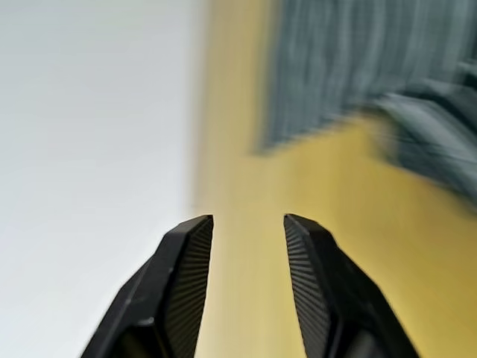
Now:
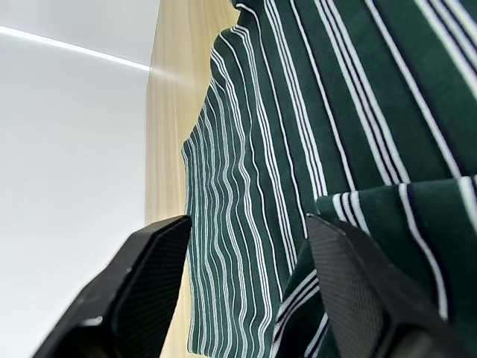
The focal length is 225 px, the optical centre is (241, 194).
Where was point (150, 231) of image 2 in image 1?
on the gripper
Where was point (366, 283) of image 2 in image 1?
on the gripper
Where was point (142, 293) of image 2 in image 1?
on the gripper
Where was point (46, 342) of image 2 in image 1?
on the gripper
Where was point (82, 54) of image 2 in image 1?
out of view
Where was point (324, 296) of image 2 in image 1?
on the gripper
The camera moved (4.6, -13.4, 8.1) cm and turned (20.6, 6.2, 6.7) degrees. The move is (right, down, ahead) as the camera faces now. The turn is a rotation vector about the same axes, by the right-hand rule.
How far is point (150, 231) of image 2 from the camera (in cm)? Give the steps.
Match in image 1: it moves with the camera, so can't triangulate
Depth: about 7.4 cm
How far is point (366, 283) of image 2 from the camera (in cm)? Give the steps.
Match in image 1: it moves with the camera, so can't triangulate
Depth: about 5.8 cm
